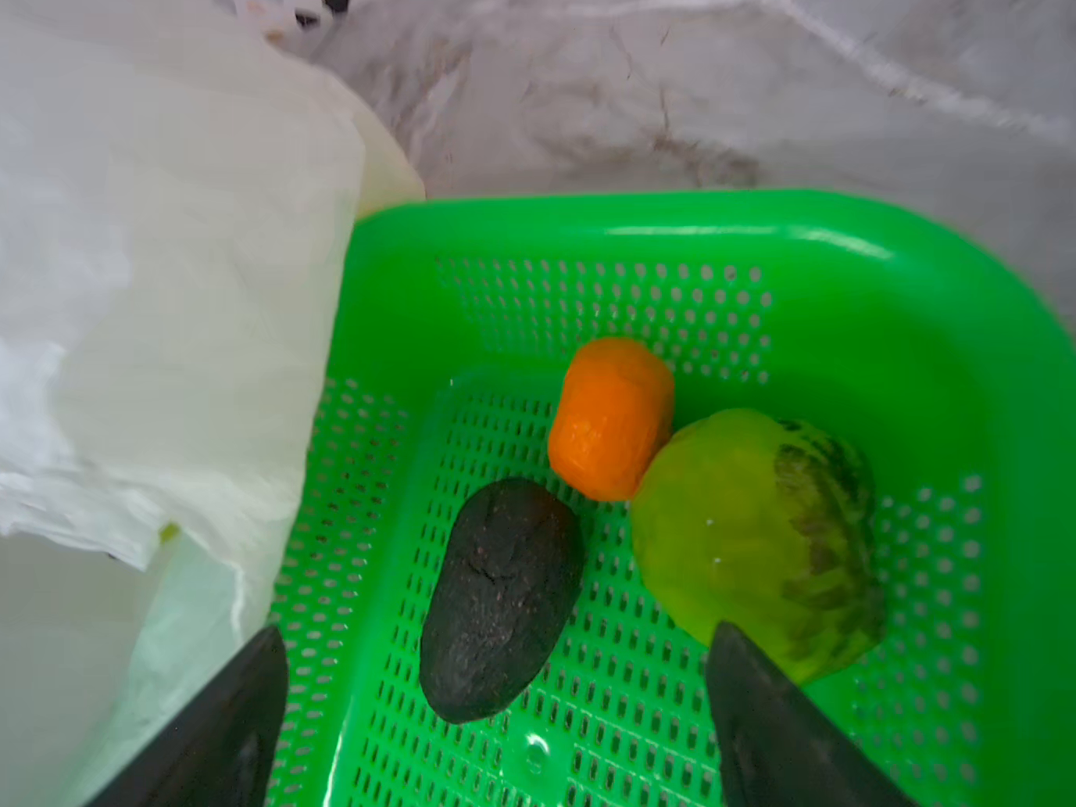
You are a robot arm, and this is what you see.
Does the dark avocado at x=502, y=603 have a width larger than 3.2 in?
No
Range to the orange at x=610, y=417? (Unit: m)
0.197 m or so.
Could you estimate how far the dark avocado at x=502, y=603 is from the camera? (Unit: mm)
I'd estimate 195 mm.
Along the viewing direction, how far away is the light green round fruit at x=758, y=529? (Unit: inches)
About 5.7 in from the camera.
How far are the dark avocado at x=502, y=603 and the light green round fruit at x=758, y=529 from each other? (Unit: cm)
About 9.6 cm, straight-line.
